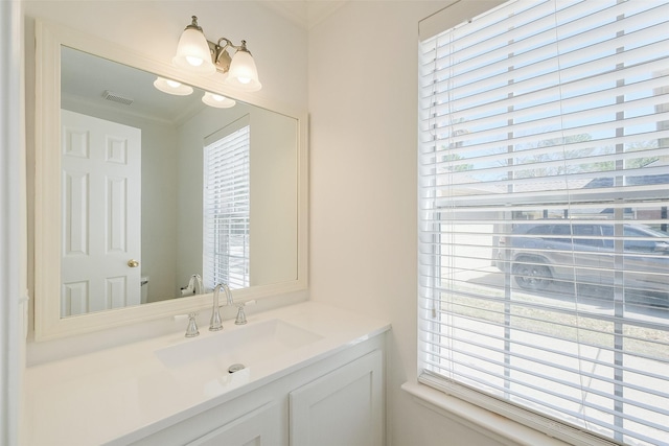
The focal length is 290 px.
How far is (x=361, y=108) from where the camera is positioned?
4.66ft

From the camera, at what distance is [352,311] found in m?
1.46

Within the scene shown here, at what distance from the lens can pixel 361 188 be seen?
1.43 metres

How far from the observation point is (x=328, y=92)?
159 centimetres

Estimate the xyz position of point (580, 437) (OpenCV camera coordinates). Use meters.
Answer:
(0.74, 0.64, 0.86)

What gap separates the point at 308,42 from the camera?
67.1 inches

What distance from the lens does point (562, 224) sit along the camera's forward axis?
88cm

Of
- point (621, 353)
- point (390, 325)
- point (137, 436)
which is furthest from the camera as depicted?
point (390, 325)

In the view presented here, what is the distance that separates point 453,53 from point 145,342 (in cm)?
163

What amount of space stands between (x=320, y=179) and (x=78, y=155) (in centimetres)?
103

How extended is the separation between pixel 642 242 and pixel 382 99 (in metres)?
1.04

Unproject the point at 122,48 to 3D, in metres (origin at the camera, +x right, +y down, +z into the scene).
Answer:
(-0.79, -0.65, 1.06)

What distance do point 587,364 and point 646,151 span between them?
2.03 ft

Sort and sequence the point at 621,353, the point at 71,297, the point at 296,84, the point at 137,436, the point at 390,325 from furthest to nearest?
the point at 296,84 → the point at 390,325 → the point at 71,297 → the point at 621,353 → the point at 137,436

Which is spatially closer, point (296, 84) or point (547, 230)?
point (547, 230)

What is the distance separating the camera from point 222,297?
1.32 metres

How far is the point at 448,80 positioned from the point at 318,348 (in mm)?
1136

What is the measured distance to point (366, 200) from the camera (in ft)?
4.61

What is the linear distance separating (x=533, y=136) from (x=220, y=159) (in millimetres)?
1265

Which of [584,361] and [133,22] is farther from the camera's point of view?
[133,22]

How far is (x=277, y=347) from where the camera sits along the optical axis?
1298 mm

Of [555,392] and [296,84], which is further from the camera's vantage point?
[296,84]

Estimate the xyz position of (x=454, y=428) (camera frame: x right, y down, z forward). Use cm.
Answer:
(45, 78, 108)
